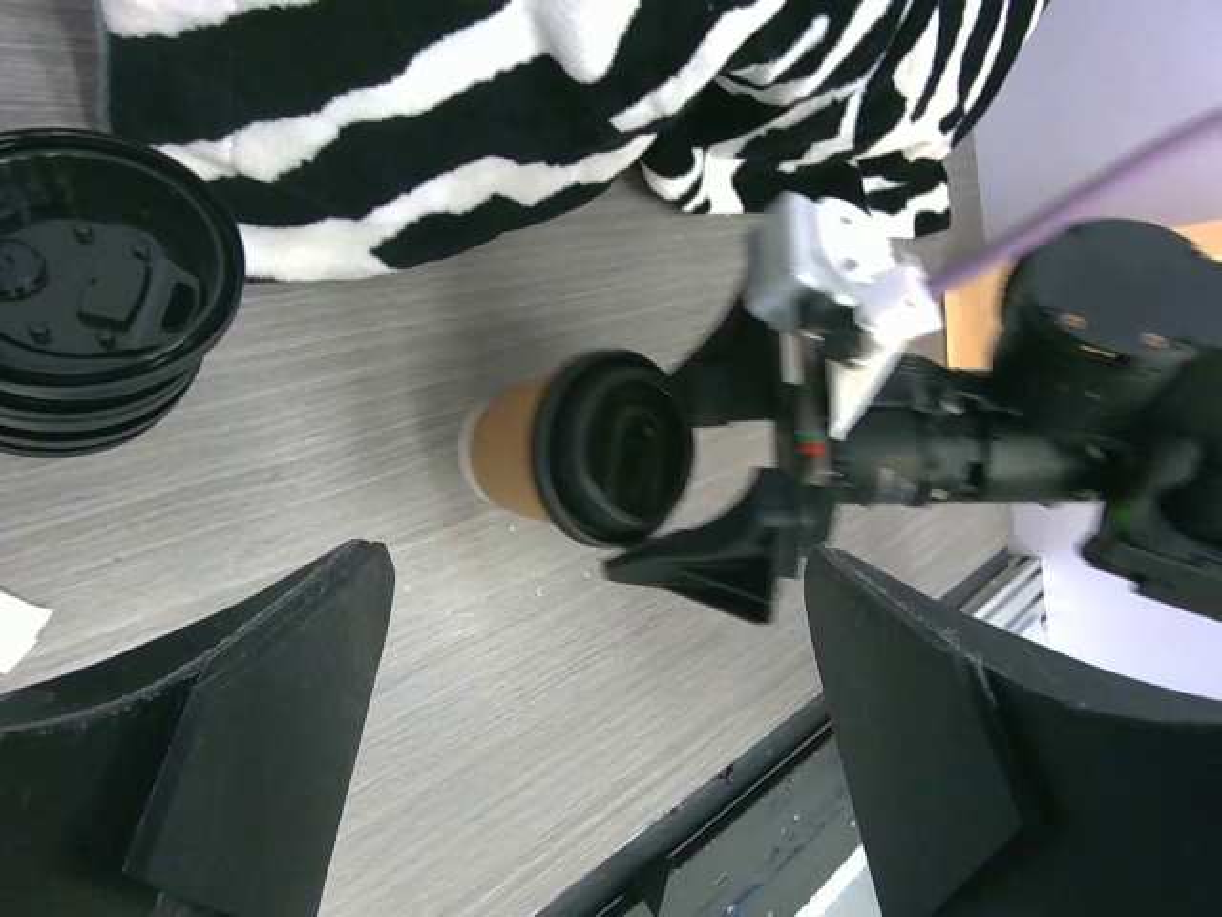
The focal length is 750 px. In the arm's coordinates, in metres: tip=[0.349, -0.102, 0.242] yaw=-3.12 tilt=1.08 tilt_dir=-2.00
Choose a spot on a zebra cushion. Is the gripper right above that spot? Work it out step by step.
Zebra cushion: pixel (371, 134)
Where the gripper would land: (265, 522)
Error right in the image ≈ 0.018 m
Error up in the image ≈ 0.152 m
Image right, in the arm's axes = (cos(yaw), sin(yaw)) = (cos(-3.12), sin(-3.12)) = (-1.000, -0.022)
Image up, in the arm's axes = (-sin(yaw), cos(yaw)) = (0.022, -1.000)
Move = error right × image right + error up × image up = 0.018 × (-1.000, -0.022) + 0.152 × (0.022, -1.000) = (-0.015, -0.152) m
Target = tip + move = (0.349, -0.102) + (-0.015, -0.152) = (0.334, -0.254) m
Distance to move = √((-0.015)² + (-0.152)²) = 0.153 m
Lined up (within 0.02 m)? 0.153 ≥ 0.02, so no
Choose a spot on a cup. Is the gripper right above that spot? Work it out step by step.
Cup: pixel (583, 449)
Where the gripper would land: (265, 522)
Error right in the image ≈ 0.095 m
Error up in the image ≈ 0.030 m
Image right, in the arm's axes = (cos(yaw), sin(yaw)) = (cos(-3.12), sin(-3.12)) = (-1.000, -0.022)
Image up, in the arm's axes = (-sin(yaw), cos(yaw)) = (0.022, -1.000)
Move = error right × image right + error up × image up = 0.095 × (-1.000, -0.022) + 0.030 × (0.022, -1.000) = (-0.094, -0.032) m
Target = tip + move = (0.349, -0.102) + (-0.094, -0.032) = (0.255, -0.134) m
Distance to move = √((-0.094)² + (-0.032)²) = 0.099 m
Lined up (within 0.02 m)? 0.099 ≥ 0.02, so no
